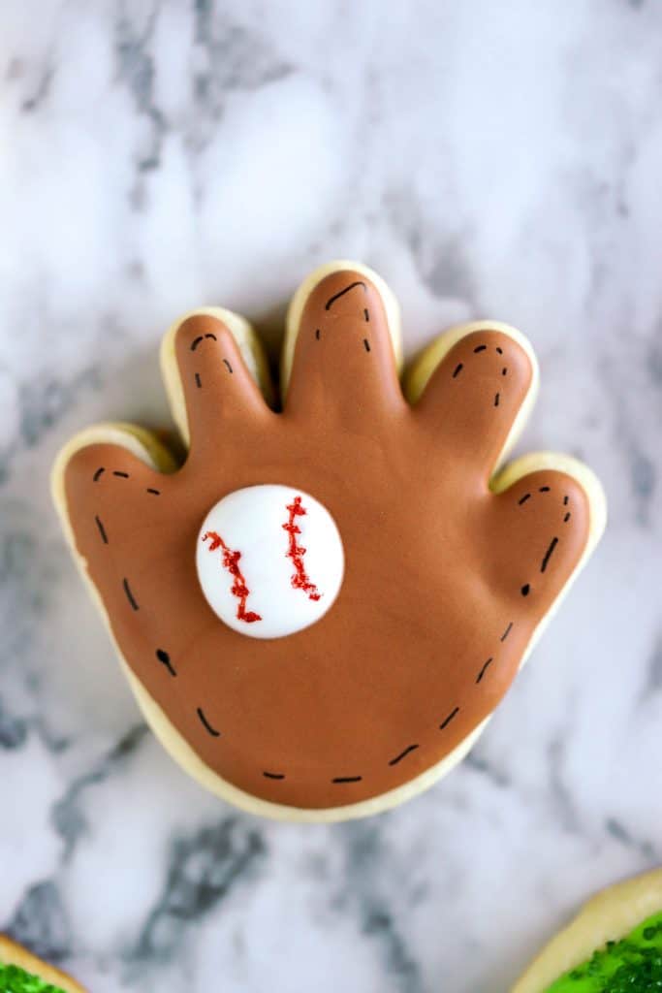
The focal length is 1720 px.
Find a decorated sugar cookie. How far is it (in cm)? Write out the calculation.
Position in the image: (328, 548)
Edges: (220, 794), (455, 330)
Apparent span = √((455 − 220)² + (794 − 330)²) = 520 px
Actual span ≈ 8.6 cm
Depth = focal length × actual span ÷ apparent span = 1720 × 8.6 ÷ 520 = 28.4 cm
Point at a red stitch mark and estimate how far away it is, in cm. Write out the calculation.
Position in the image: (299, 551)
Edges: (294, 497), (308, 598)
Apparent span = √((308 − 294)² + (598 − 497)²) = 102 px
Actual span ≈ 1.6 cm
Depth = focal length × actual span ÷ apparent span = 1720 × 1.6 ÷ 102 = 27.0 cm
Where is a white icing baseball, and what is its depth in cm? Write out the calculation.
Position in the image: (269, 560)
Edges: (255, 487), (283, 635)
Apparent span = √((283 − 255)² + (635 − 487)²) = 151 px
Actual span ≈ 2.4 cm
Depth = focal length × actual span ÷ apparent span = 1720 × 2.4 ÷ 151 = 27.3 cm
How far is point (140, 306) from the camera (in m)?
0.309
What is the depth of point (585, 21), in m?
0.307
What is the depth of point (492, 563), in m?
0.283
